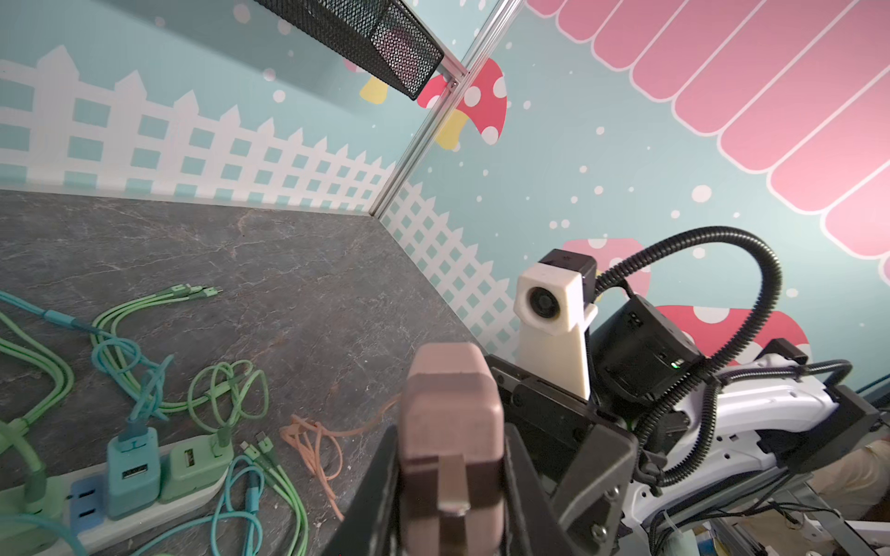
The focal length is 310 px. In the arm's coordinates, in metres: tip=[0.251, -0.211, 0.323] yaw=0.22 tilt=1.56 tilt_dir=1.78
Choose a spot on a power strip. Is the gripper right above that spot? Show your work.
Power strip: pixel (106, 533)
Spot straight below the gripper: below the picture
Error right in the picture ~ -0.093 m
Error up in the picture ~ 0.060 m
Picture right, in the arm's axes = (cos(yaw), sin(yaw)) = (cos(0.22), sin(0.22)) = (0.976, 0.218)
Picture up, in the arm's axes = (-sin(yaw), cos(yaw)) = (-0.218, 0.976)
Move = error right * picture right + error up * picture up = -0.093 * (0.976, 0.218) + 0.060 * (-0.218, 0.976) = (-0.104, 0.038) m
Goal = tip + move = (0.251, -0.211) + (-0.104, 0.038) = (0.147, -0.173) m
Length of the move = sqrt((-0.104)**2 + 0.038**2) = 0.111 m
Lined up (within 0.02 m)? 0.111 >= 0.02, so no
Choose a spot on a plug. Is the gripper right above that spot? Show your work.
Plug: pixel (134, 456)
Spot straight below the gripper: below the picture
Error right in the picture ~ -0.104 m
Error up in the picture ~ 0.083 m
Picture right, in the arm's axes = (cos(yaw), sin(yaw)) = (cos(0.22), sin(0.22)) = (0.976, 0.218)
Picture up, in the arm's axes = (-sin(yaw), cos(yaw)) = (-0.218, 0.976)
Move = error right * picture right + error up * picture up = -0.104 * (0.976, 0.218) + 0.083 * (-0.218, 0.976) = (-0.120, 0.058) m
Goal = tip + move = (0.251, -0.211) + (-0.120, 0.058) = (0.131, -0.153) m
Length of the move = sqrt((-0.120)**2 + 0.058**2) = 0.133 m
Lined up (within 0.02 m)? 0.133 >= 0.02, so no
